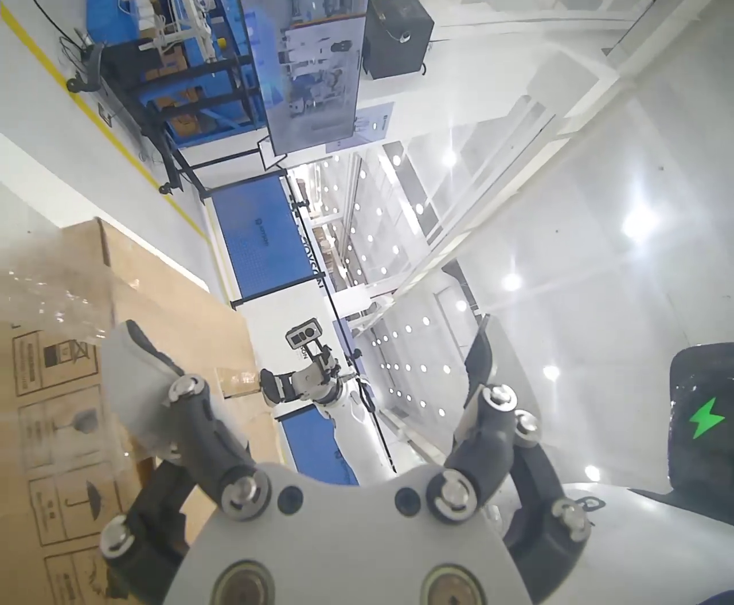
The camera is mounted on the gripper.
* **estimated depth of pixel (452, 227) (m):** 5.32
* **estimated depth of pixel (156, 79) (m):** 1.74
* **estimated depth of pixel (438, 349) (m):** 6.93
* **estimated depth of pixel (250, 139) (m):** 2.88
* **estimated depth of pixel (376, 91) (m):** 2.89
* **estimated depth of pixel (501, 221) (m):** 5.11
* **pixel (241, 224) z distance from camera (m):** 3.36
